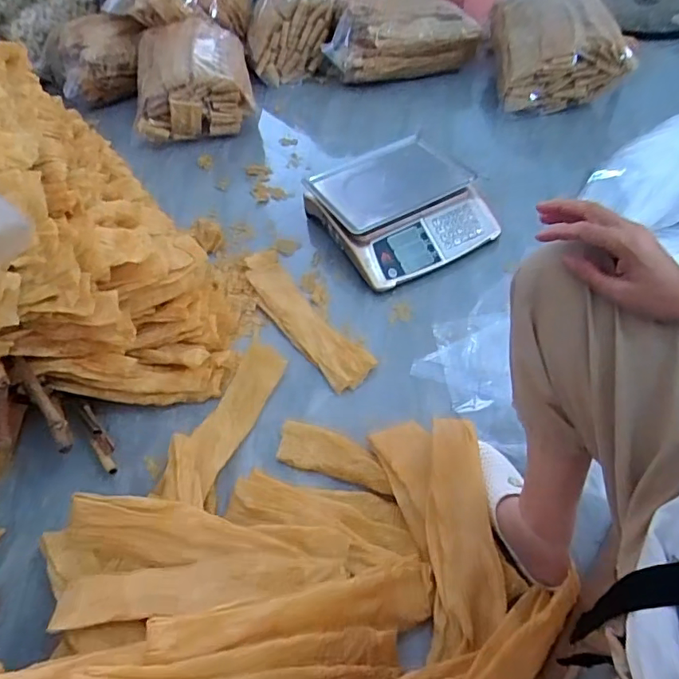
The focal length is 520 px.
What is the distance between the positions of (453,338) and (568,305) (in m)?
0.474

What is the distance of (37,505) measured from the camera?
83.9 cm

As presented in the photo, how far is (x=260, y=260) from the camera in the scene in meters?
1.135

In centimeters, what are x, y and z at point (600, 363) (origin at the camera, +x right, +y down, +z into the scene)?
(25.1, 2.3, 50.4)

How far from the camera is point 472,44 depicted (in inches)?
60.37

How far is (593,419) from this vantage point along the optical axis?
522 mm

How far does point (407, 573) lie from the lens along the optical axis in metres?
0.680

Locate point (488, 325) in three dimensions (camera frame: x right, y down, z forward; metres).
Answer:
(0.279, -0.026, 0.984)

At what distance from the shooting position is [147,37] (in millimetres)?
1524

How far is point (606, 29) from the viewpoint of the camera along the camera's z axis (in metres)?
1.316

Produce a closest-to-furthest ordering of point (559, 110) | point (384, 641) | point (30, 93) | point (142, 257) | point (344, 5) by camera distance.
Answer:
point (384, 641) < point (142, 257) < point (30, 93) < point (559, 110) < point (344, 5)

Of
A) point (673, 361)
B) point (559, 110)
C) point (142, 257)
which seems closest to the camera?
point (673, 361)

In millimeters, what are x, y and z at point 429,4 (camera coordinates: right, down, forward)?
(260, -964, 1509)

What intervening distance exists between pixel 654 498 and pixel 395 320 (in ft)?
1.930

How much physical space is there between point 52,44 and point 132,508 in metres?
1.511

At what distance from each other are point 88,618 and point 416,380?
1.957 feet

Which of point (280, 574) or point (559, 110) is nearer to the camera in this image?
point (280, 574)

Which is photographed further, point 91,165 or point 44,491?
point 91,165

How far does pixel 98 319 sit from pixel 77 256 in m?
0.096

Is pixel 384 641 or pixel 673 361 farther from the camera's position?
pixel 384 641

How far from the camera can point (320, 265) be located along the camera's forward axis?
1.158m

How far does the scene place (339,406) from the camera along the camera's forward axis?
0.928 m

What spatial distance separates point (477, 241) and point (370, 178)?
0.269 m
